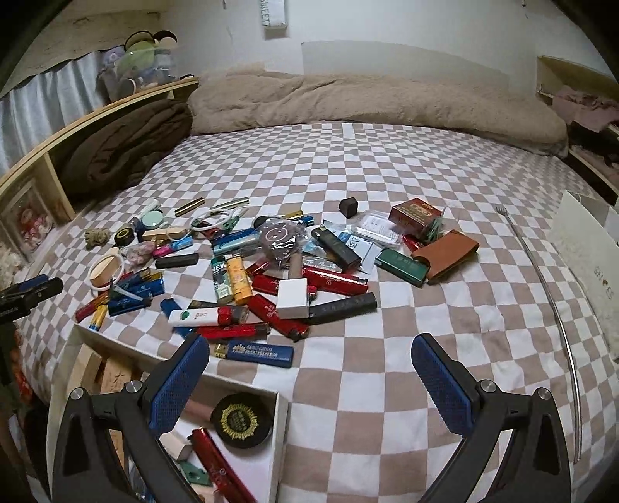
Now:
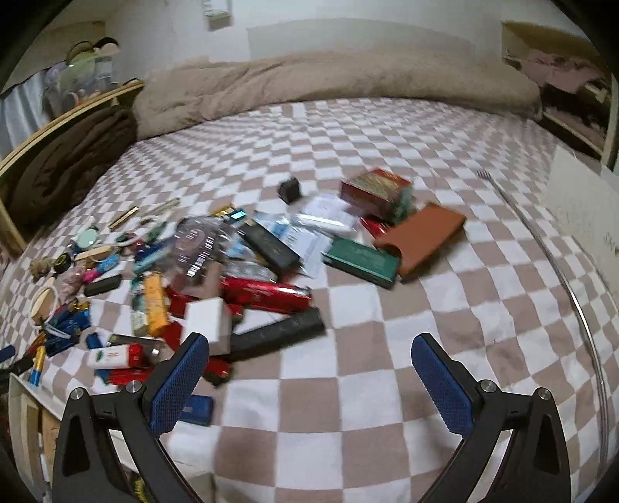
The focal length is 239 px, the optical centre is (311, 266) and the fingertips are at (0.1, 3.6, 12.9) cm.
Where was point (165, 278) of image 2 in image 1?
[246, 260]
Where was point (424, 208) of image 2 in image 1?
[449, 233]
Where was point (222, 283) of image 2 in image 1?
[302, 270]
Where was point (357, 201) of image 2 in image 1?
[401, 223]
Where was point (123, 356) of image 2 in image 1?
[213, 316]
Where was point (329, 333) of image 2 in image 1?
[379, 311]
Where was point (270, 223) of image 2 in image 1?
[335, 230]
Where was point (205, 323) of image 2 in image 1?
[295, 294]
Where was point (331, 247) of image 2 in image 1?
[380, 253]
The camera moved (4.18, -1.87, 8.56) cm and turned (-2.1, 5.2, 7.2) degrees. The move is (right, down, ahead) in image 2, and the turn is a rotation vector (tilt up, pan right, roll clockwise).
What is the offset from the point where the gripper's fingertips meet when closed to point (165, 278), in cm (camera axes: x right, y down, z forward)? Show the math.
Same point in image 1: (246, 260)
Lens distortion: too large to triangulate
Depth ≈ 23.0 cm
Right of the camera ≈ -16.3 cm
Down from the camera ≈ 1.3 cm
Offset = (right, down, depth) - fingertips = (-16.3, 1.3, 23.0) - (0.1, 3.6, 12.9) = (-16.4, -2.3, 10.1) cm
Between the fingers? no
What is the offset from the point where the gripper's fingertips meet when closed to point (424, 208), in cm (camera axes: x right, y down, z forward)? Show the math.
Same point in image 1: (449, 233)
Lens distortion: too large to triangulate
Depth ≈ 22.0 cm
Right of the camera ≈ 11.6 cm
Down from the camera ≈ -5.9 cm
Offset = (right, down, depth) - fingertips = (11.6, -5.9, 22.0) - (0.1, 3.6, 12.9) = (11.5, -9.5, 9.1) cm
Between the fingers? no
